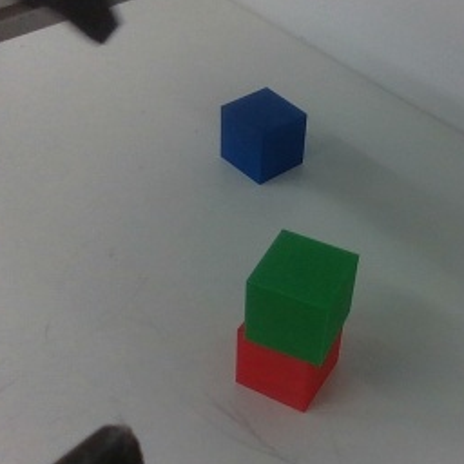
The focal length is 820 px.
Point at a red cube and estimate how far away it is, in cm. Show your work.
Pixel: (278, 374)
Opposite edges: (237, 365), (329, 372)
Size in pixels = √((329 − 237)² + (372 − 365)²) = 92 px
True size ≈ 5.8 cm
Distance from the camera = focal length × true size ÷ size in pixels = 820 × 5.8 ÷ 92 = 51.7 cm
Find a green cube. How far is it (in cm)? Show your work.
Pixel: (299, 289)
Opposite edges: (279, 350), (317, 242)
Size in pixels = √((317 − 279)² + (350 − 242)²) = 114 px
True size ≈ 6.8 cm
Distance from the camera = focal length × true size ÷ size in pixels = 820 × 6.8 ÷ 114 = 48.9 cm
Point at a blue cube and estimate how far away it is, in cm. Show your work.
Pixel: (263, 120)
Opposite edges: (263, 89), (263, 182)
Size in pixels = 182 − 89 = 93 px
True size ≈ 7.8 cm
Distance from the camera = focal length × true size ÷ size in pixels = 820 × 7.8 ÷ 93 = 68.8 cm
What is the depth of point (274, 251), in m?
0.481
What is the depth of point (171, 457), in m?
0.483
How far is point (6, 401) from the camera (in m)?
0.497
